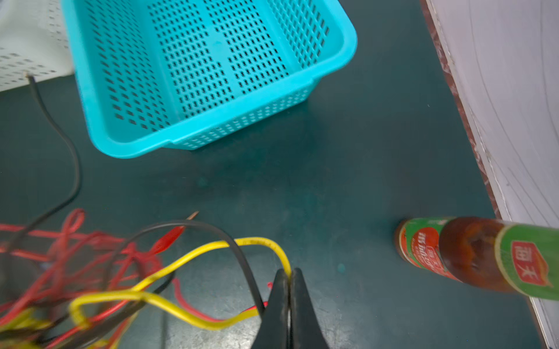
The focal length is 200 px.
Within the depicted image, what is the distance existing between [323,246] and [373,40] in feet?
1.014

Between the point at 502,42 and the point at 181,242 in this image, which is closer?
the point at 181,242

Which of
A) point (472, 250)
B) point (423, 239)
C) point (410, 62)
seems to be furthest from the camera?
point (410, 62)

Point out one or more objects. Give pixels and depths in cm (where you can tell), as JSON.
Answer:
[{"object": "sauce bottle", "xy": [472, 257], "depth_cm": 14.4}, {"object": "yellow cable", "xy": [193, 257]}]

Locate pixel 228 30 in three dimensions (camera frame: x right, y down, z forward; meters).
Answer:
(-0.099, -0.211, 0.318)

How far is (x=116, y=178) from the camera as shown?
0.268 metres

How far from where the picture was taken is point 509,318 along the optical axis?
0.227 metres

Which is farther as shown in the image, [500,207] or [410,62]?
[410,62]

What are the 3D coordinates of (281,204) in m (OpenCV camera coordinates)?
(-0.009, 0.044, 0.259)

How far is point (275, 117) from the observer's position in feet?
0.945

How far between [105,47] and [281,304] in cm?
29.5

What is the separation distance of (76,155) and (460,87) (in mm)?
584

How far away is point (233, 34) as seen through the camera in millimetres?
316

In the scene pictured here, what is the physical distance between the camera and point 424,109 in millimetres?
289

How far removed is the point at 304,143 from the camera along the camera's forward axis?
0.278 metres

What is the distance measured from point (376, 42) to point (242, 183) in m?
0.296

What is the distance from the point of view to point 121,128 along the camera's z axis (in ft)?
0.609

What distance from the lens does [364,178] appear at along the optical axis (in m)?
0.266
